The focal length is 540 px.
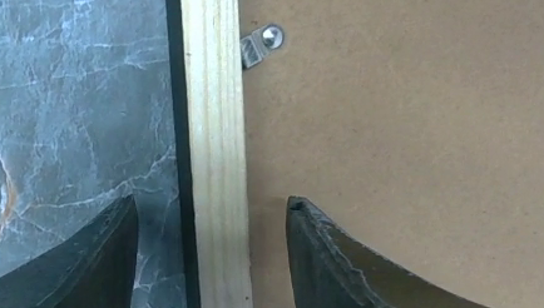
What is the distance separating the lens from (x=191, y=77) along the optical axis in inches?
5.36

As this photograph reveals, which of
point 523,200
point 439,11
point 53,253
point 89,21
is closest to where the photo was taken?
point 53,253

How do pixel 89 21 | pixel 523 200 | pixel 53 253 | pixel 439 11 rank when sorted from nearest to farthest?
pixel 53 253, pixel 89 21, pixel 439 11, pixel 523 200

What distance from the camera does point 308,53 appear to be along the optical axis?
15.6 cm

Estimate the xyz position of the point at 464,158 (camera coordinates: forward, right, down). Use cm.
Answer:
(17.9, 6.0, 0.1)

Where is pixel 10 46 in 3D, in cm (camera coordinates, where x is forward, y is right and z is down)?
(13.7, -6.9, -2.8)

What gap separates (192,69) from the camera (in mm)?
136

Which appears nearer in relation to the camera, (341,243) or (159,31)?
(341,243)

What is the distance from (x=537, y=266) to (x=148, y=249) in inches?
5.26

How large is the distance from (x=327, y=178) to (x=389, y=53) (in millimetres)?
41

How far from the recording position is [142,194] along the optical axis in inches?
6.09

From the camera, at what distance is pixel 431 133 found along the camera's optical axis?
0.569ft

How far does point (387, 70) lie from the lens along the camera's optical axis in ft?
0.542

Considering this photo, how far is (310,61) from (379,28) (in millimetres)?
24

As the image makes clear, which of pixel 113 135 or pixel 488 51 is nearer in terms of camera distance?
pixel 113 135

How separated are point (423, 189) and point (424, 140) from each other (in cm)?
1.6

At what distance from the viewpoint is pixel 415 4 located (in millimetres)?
165

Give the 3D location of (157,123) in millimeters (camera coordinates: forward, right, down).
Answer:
(153, -33, -9)

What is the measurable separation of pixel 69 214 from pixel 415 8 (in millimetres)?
118

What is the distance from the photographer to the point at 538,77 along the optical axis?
0.604ft

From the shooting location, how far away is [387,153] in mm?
170

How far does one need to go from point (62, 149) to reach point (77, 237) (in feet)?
0.149
